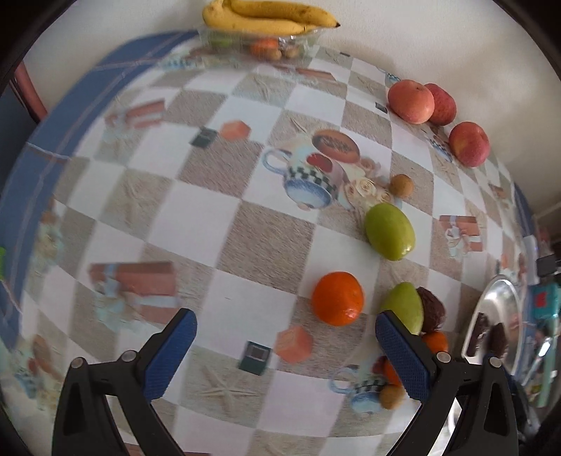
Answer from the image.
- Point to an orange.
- (337, 298)
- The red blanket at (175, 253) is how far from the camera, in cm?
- The camera can't see the red blanket from here.
